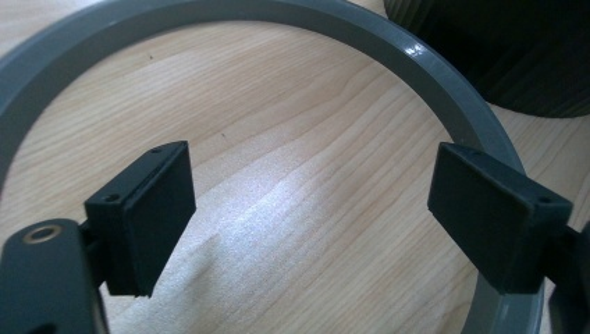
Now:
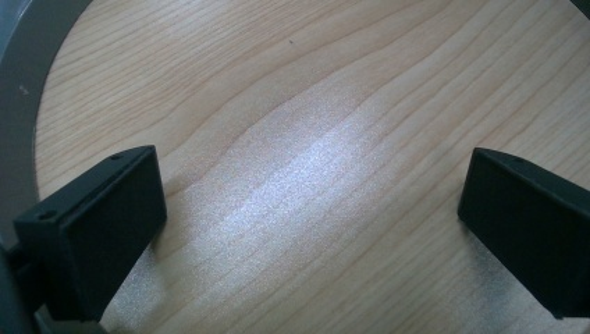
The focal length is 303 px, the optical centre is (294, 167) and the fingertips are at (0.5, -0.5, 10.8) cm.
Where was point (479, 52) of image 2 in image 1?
[364, 143]
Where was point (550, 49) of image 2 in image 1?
[413, 141]
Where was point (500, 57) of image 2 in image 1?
[379, 147]
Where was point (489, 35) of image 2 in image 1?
[372, 130]
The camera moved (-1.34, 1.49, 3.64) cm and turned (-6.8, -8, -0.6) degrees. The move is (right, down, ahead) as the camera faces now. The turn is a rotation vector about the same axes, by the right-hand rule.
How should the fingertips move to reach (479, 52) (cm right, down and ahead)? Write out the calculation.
Same point in image 1: (364, 143)
Lens distortion: small
With the camera's turn undone = (364, 143) rotated by (6.8, 8, 0.6) degrees = (413, 105)
Disparity in x = 413 − 479 = -66 px
Pixels from centre = 413 − 294 = 119 px
Depth = (focal length × move right − pixels from centre × move ahead) ÷ disparity = (303 × (-1.34) − 119 × 3.64) ÷ (-66) = (-406.02 − 433.16) ÷ (-66) = -839.18 ÷ (-66) = 12.7 cm
Right of the camera = (x − centre x) × depth ÷ focal length = (479 − 294) × 12.7 ÷ 303 = 7.8 cm
Down from the camera = (y − centre y) × depth ÷ focal length = (52 − 167) × 12.7 ÷ 303 = -4.8 cm
From the fingertips = (right, down, depth) − fingertips = (7.8, -4.8, 12.7) − (0.5, -0.5, 10.8) = (7.3, -4.3, 1.9) cm
Between the fingers? no
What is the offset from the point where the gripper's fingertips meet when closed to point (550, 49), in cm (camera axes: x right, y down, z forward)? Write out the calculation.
Same point in image 1: (413, 141)
Lens distortion: small
With the camera's turn undone = (413, 141) rotated by (6.8, 8, 0.6) degrees = (468, 103)
Disparity in x = 468 − 550 = -82 px
Pixels from centre = 468 − 294 = 174 px
Depth = (focal length × move right − pixels from centre × move ahead) ÷ disparity = (303 × (-1.34) − 174 × 3.64) ÷ (-82) = (-406.02 − 633.36) ÷ (-82) = -1039.38 ÷ (-82) = 12.7 cm
Right of the camera = (x − centre x) × depth ÷ focal length = (550 − 294) × 12.7 ÷ 303 = 10.7 cm
Down from the camera = (y − centre y) × depth ÷ focal length = (49 − 167) × 12.7 ÷ 303 = -4.9 cm
From the fingertips = (right, down, depth) − fingertips = (10.7, -4.9, 12.7) − (0.5, -0.5, 10.8) = (10.2, -4.4, 1.9) cm
Between the fingers? no
